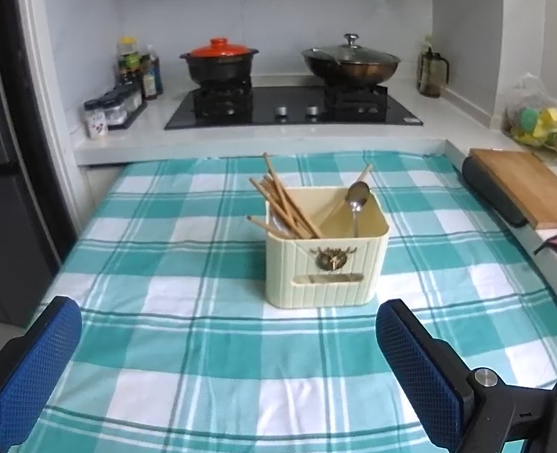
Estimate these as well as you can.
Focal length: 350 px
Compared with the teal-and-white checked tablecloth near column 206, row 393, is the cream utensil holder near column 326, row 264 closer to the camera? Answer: no
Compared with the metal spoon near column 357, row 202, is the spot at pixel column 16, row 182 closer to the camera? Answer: no
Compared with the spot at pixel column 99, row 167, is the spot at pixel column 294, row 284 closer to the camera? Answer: yes
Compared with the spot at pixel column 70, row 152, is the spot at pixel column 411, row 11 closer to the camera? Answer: no
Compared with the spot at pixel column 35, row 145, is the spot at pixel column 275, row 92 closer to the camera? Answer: no
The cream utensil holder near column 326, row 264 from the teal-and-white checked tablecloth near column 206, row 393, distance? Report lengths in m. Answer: about 0.215 meters
